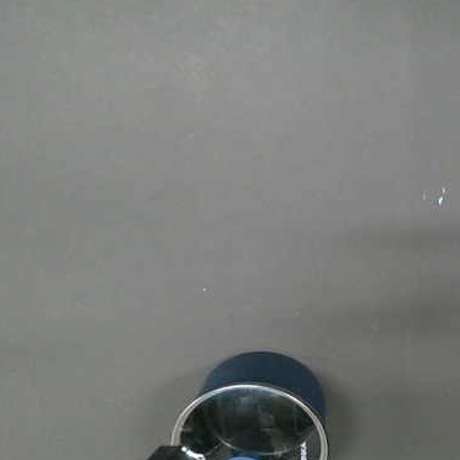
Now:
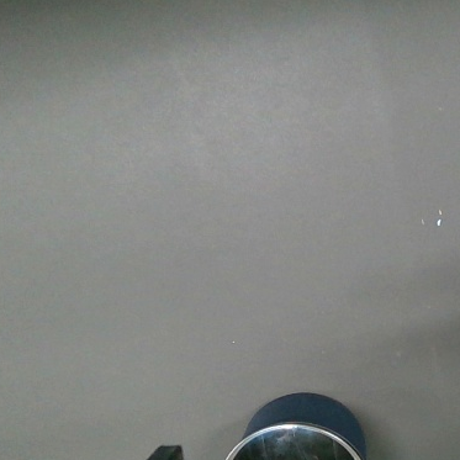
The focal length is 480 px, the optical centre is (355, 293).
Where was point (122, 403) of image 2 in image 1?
[73, 337]
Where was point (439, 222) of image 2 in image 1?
[441, 200]
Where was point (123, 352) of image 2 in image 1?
[81, 282]
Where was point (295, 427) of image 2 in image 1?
[259, 388]
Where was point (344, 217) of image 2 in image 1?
[344, 177]
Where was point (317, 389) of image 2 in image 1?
[285, 349]
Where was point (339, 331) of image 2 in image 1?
[318, 294]
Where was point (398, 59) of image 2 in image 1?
[432, 17]
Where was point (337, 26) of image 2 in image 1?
out of view
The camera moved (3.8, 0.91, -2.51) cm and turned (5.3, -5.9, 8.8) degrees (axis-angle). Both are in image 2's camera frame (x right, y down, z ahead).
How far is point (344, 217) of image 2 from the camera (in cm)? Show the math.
In image 1: (344, 177)
Lens distortion: small
Without the rotation = (344, 177) rotated by (-5.3, 5.9, -8.8) degrees = (379, 222)
Parallax in x = 379 - 344 = 35 px
Pixels from centre = 379 - 355 = 24 px
Depth = (focal length * move right - pixels from centre * move ahead) / parallax = (480 * 3.8 - 24 * (-2.51)) / 35 = (1824 - (-60.24)) / 35 = 1884.24 / 35 = 53.8 cm
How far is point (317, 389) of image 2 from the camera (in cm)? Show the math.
In image 1: (285, 349)
Lens distortion: small
Without the rotation = (285, 349) rotated by (-5.3, 5.9, -8.8) degrees = (347, 400)
Parallax in x = 347 - 317 = 30 px
Pixels from centre = 347 - 355 = -8 px
Depth = (focal length * move right - pixels from centre * move ahead) / parallax = (480 * 3.8 - (-8) * (-2.51)) / 30 = (1824 - 20.08) / 30 = 1803.92 / 30 = 60.1 cm
